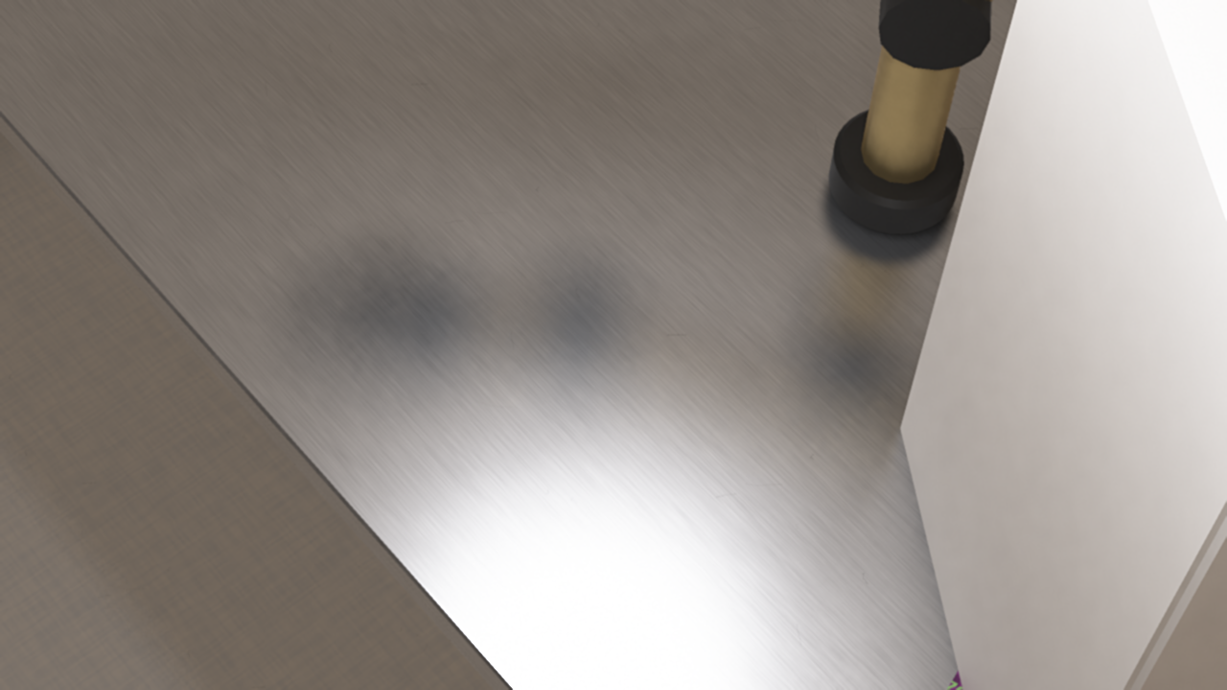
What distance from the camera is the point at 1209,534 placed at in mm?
848

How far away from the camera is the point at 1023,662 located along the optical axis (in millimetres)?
1128

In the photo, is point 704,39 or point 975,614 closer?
point 975,614

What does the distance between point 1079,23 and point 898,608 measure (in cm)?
45.6

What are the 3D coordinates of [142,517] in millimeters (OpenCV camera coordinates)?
(-506, 185, 2349)

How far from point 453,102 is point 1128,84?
2.235ft

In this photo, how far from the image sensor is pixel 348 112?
148.0cm

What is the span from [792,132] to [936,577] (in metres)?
0.34

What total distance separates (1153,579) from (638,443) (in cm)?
48.0

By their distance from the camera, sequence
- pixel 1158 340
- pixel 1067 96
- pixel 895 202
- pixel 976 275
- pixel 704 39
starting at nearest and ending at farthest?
pixel 1158 340 → pixel 1067 96 → pixel 976 275 → pixel 895 202 → pixel 704 39

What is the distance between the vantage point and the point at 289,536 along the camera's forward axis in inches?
92.20

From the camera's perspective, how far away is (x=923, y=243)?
1435 mm

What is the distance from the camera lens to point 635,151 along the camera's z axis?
1.47 m

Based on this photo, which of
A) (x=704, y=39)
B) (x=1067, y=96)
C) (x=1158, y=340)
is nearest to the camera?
(x=1158, y=340)

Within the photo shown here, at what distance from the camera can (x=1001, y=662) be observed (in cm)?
117.2

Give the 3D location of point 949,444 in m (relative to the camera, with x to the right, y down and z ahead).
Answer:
(0.190, 0.056, 1.238)

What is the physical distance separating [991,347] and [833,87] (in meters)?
0.42

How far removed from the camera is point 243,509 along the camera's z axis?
2.36 meters

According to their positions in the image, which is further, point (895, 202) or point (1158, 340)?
point (895, 202)

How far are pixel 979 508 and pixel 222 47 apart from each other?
2.098ft

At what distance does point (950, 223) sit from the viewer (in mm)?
1444

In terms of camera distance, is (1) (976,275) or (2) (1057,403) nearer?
(2) (1057,403)

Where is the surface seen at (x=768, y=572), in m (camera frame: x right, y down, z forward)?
(0.092, 0.135, 1.299)
